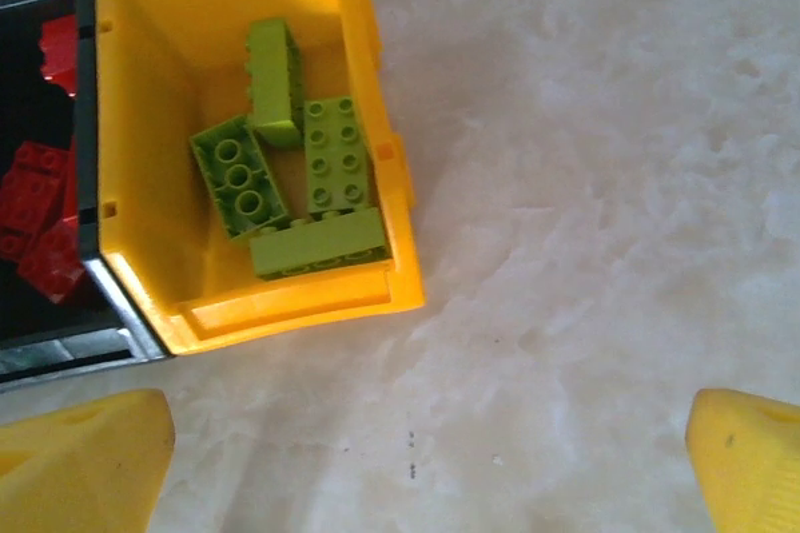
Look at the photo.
Query: What's the z-distance of the yellow bin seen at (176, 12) from the camera?
(A) 21 inches
(B) 10 inches
Result: (B)
Query: From the tips of the fingers, how far is it to the green brick seen at (339, 239)?
(A) 9 inches
(B) 6 inches
Result: (B)
Query: What's the along-axis gap between the gripper tips and the lime green lego seen at (242, 186)?
(A) 7 inches
(B) 13 inches
Result: (A)
Query: so is the lime green lego seen at (242, 186) left of the tool tip or what
(A) Yes
(B) No
Result: (A)
Query: Which direction and how far sideways to align the fingertips with the yellow bin?
(A) right: 5 inches
(B) left: 5 inches
Result: (B)
